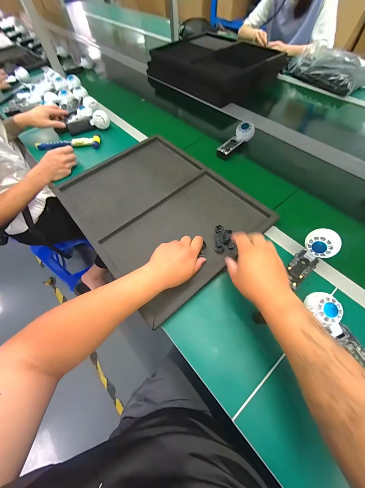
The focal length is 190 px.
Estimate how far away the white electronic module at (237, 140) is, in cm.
69.0
